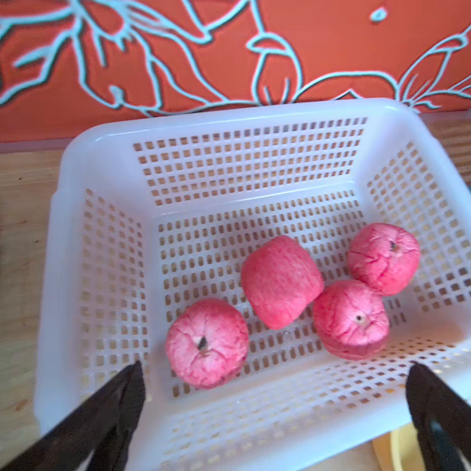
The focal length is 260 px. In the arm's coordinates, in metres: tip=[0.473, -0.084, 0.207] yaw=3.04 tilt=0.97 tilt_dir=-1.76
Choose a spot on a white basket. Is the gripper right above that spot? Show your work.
White basket: at (175, 193)
Spot straight below the gripper: (251, 378)
Gap right in the picture ≈ -0.095 m
Gap up in the picture ≈ 0.175 m
Picture right, in the arm's axes = (cos(yaw), sin(yaw)) = (cos(3.04), sin(3.04)) = (-0.995, 0.101)
Picture up, in the arm's axes = (-sin(yaw), cos(yaw)) = (-0.101, -0.995)
Move = gap right × picture right + gap up × picture up = -0.095 × (-0.995, 0.101) + 0.175 × (-0.101, -0.995) = (0.077, -0.184) m
Goal = tip + move = (0.473, -0.084) + (0.077, -0.184) = (0.550, -0.268) m
Distance to move = √(0.077² + (-0.184)²) = 0.199 m
Lined up (within 0.02 m)? 0.199 ≥ 0.02, so no
